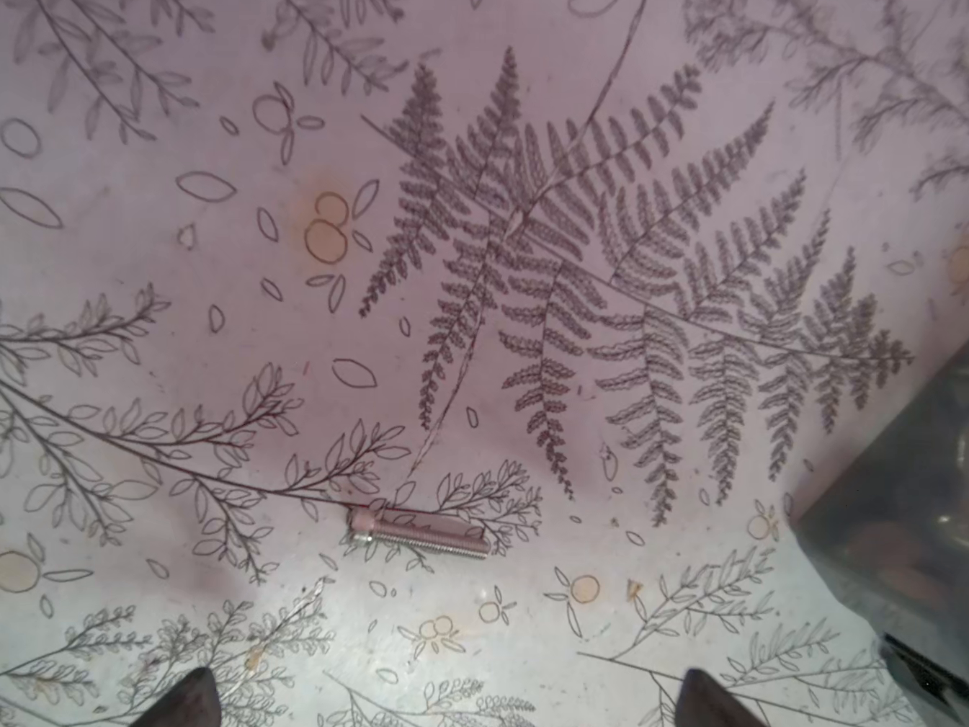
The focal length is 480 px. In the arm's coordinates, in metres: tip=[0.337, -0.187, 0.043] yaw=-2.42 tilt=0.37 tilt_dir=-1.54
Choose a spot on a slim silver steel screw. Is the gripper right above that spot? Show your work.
Slim silver steel screw: at (371, 530)
Going straight down, the gripper lands at: (425, 598)
Error right in the image ~ -0.013 m
Error up in the image ~ 0.022 m
Image right, in the arm's axes = (cos(yaw), sin(yaw)) = (cos(-2.42), sin(-2.42)) = (-0.751, -0.661)
Image up, in the arm's axes = (-sin(yaw), cos(yaw)) = (0.661, -0.751)
Move = error right * image right + error up * image up = -0.013 * (-0.751, -0.661) + 0.022 * (0.661, -0.751) = (0.024, -0.008) m
Target = tip + move = (0.337, -0.187) + (0.024, -0.008) = (0.361, -0.195) m
Length of the move = sqrt(0.024**2 + (-0.008)**2) = 0.025 m
Lined up (within 0.02 m)? 0.025 >= 0.02, so no
